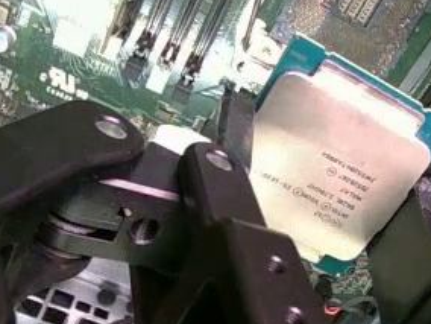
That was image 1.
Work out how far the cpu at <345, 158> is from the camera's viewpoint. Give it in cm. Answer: 14.3
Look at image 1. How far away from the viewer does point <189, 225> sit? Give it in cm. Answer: 10.8
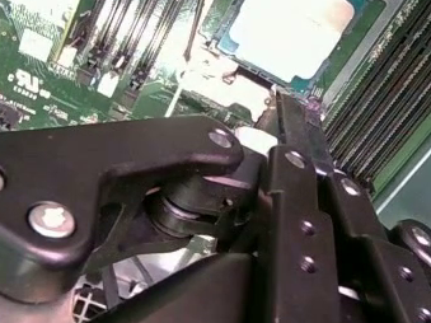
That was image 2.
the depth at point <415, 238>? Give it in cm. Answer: 11.4
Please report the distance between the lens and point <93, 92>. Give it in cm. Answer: 24.5
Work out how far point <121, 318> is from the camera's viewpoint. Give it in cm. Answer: 6.8
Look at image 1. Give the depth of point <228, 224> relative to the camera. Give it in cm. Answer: 8.9
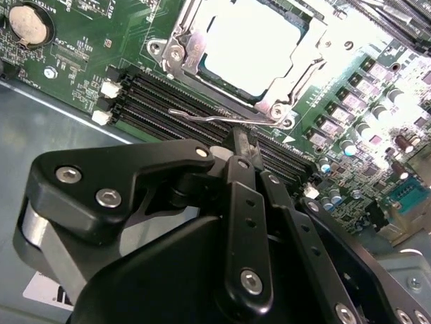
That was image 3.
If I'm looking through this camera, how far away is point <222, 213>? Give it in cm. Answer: 9.0
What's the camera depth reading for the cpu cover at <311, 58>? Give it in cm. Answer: 15.4
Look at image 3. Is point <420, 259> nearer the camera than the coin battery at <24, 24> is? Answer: nope
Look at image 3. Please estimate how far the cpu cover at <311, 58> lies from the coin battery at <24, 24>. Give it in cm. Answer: 16.0
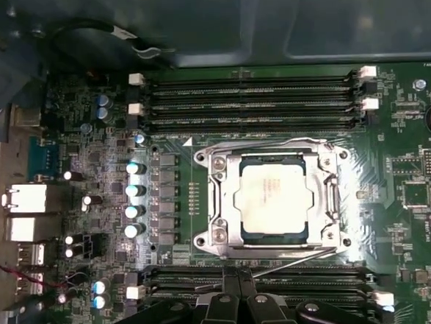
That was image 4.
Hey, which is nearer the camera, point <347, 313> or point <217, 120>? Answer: point <347, 313>
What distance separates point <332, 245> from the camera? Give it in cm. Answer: 17.9
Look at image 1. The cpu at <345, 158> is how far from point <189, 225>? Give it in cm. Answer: 5.1
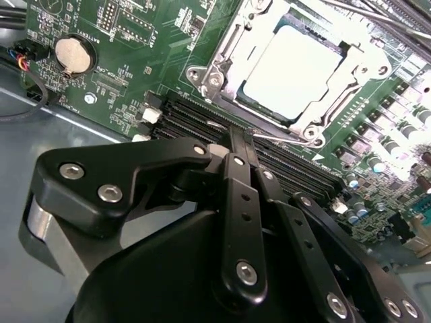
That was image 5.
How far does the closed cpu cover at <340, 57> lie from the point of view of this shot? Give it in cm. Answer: 14.3
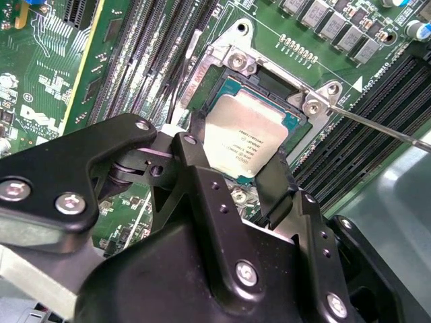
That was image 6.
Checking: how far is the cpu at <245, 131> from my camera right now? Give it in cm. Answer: 14.2
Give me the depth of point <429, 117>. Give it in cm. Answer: 14.2
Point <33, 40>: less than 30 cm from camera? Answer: yep
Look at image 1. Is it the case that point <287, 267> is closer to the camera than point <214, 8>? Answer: yep
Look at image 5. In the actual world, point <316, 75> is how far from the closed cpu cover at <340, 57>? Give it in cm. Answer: 1.5
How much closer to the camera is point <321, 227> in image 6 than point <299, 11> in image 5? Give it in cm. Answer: 3.7
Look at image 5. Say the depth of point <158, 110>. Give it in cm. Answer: 15.8
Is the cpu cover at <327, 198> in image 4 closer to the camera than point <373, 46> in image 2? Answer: yep
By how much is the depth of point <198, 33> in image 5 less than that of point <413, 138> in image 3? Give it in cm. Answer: 3.5
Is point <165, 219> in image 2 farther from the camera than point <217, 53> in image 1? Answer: nope
